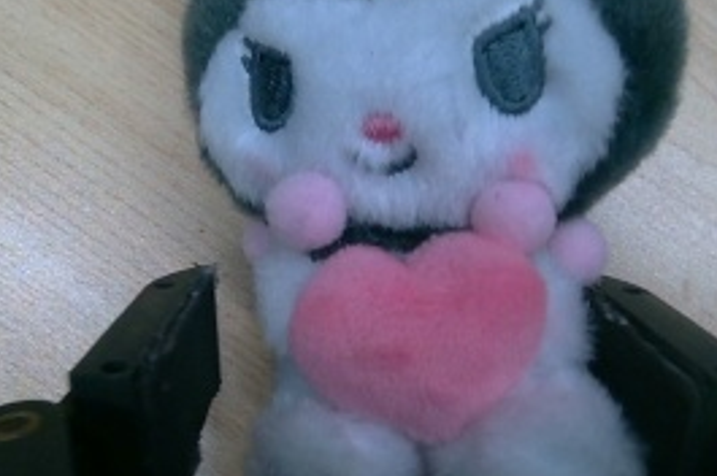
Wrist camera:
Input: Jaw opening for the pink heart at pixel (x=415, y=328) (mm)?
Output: 28 mm.
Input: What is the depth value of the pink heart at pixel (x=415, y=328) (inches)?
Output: 2.7 in.
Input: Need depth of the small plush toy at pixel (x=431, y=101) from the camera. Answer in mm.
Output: 69 mm.
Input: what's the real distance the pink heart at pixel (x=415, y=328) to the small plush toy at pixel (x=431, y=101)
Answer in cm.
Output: 2.7 cm.
